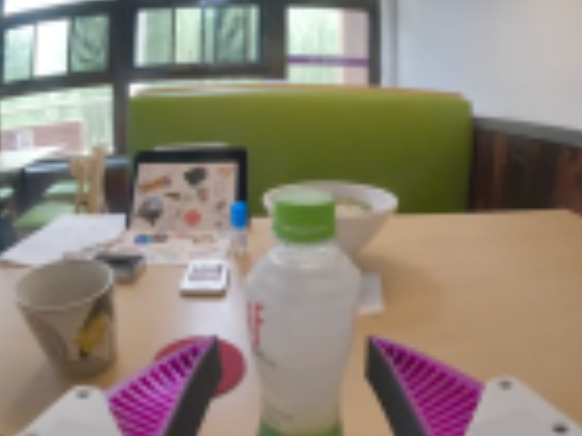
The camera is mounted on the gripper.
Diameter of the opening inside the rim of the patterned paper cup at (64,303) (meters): 0.101
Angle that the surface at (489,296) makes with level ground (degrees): 0
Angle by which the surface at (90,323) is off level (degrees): 78
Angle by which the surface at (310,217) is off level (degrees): 73
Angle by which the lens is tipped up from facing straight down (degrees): 72
